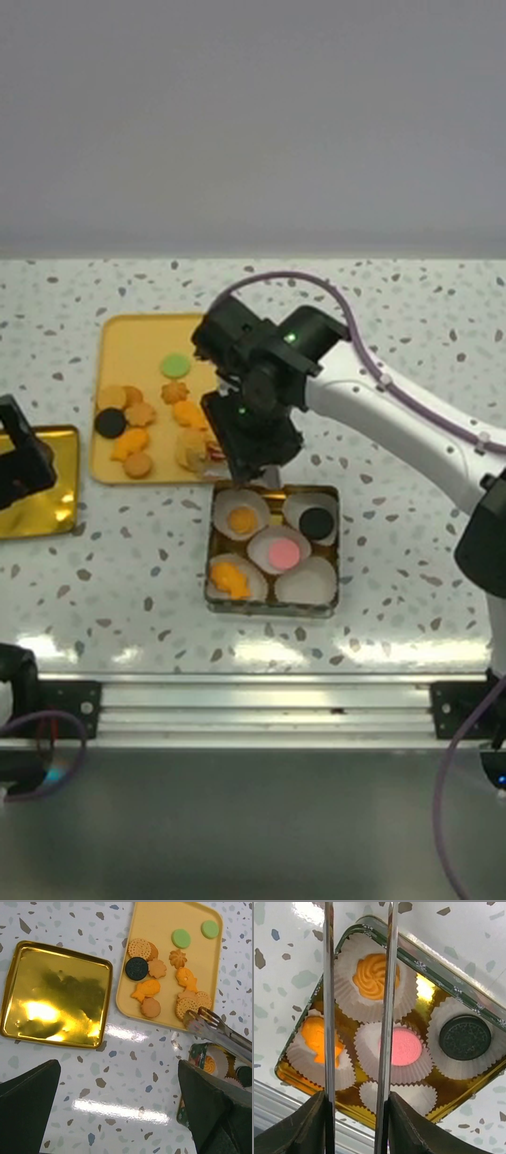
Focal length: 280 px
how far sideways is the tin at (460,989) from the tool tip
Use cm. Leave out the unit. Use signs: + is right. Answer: 8
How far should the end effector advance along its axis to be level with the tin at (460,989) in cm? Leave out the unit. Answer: 10
